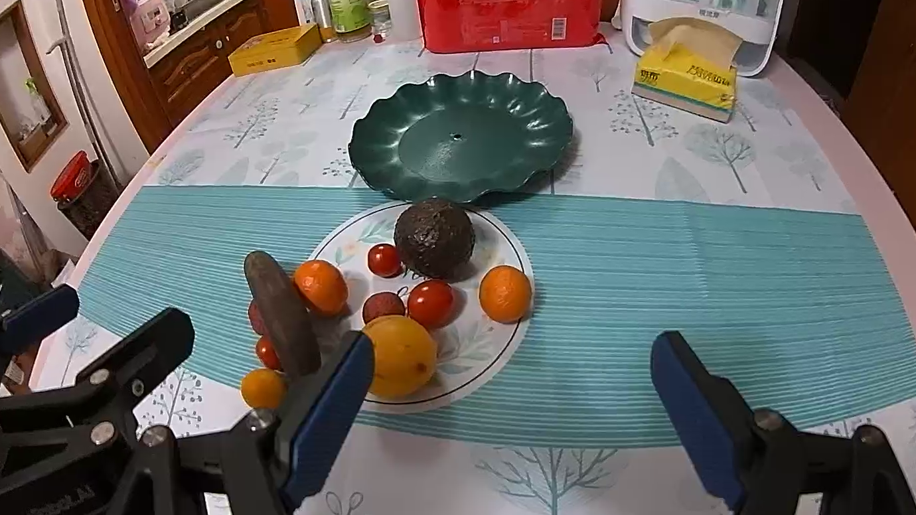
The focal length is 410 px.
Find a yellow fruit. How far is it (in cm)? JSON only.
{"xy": [405, 350], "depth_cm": 22.8}
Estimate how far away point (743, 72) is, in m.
0.557
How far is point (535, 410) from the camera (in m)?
0.245
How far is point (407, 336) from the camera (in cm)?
23.5
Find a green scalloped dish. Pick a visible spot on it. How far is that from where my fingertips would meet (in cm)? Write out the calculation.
Where the fingertips would meet: at (516, 336), depth ≈ 12.9 cm
Green scalloped dish: at (471, 134), depth ≈ 43.9 cm
Ahead = object depth - fingertip depth = 43.9 - 12.9 = 31.0 cm
Right of the fingertips ≈ -4.6 cm
Down from the fingertips ≈ -13.6 cm
Total distance = √(ahead² + right² + down²) = √(31.0² + (-4.6)² + (-13.6)²) = 34.2 cm
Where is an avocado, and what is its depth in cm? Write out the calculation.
Location: (435, 230)
Opposite edges: (394, 238), (474, 238)
Size in pixels = 474 - 394 = 80 px
Physical size ≈ 6.0 cm
Depth = focal length × physical size / size in pixels = 410 × 6.0 / 80 = 30.8 cm
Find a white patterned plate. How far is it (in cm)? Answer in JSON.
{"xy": [475, 347], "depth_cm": 27.8}
